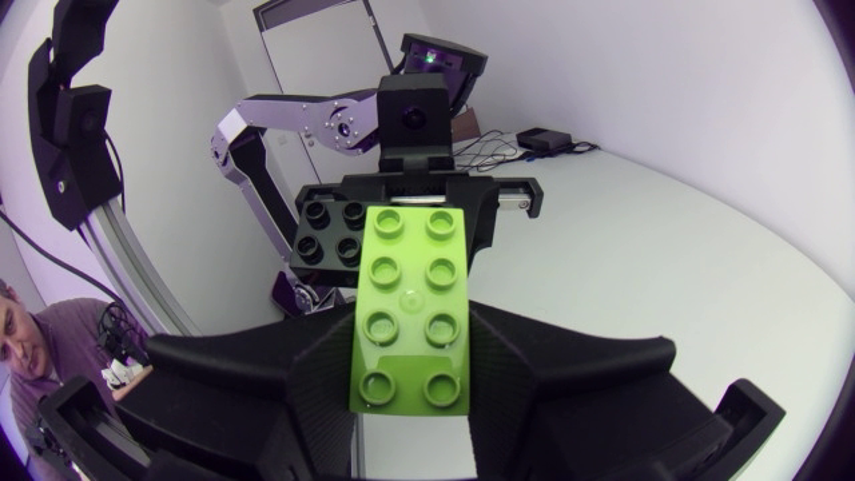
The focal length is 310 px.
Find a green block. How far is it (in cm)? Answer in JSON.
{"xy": [410, 333], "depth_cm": 8.7}
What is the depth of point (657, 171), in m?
0.66
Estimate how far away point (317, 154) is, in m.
2.59
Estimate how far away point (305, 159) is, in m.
2.62
